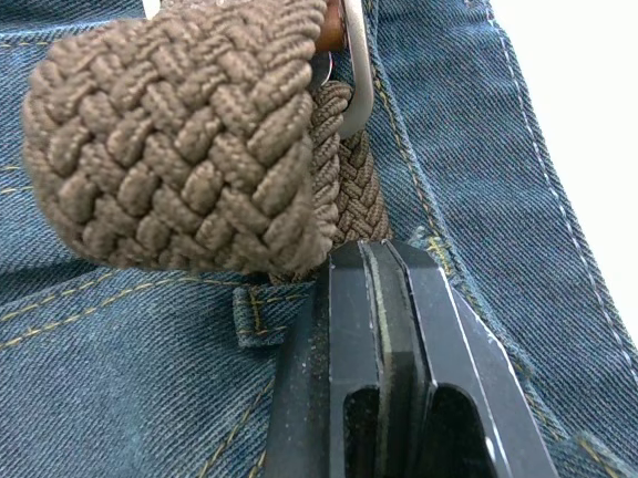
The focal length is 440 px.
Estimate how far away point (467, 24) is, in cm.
11.2
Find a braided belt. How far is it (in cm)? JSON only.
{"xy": [181, 148], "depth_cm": 5.7}
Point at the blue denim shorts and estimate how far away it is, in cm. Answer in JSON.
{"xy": [127, 377], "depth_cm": 9.0}
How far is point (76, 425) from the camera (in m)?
0.09
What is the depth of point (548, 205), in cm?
10.3
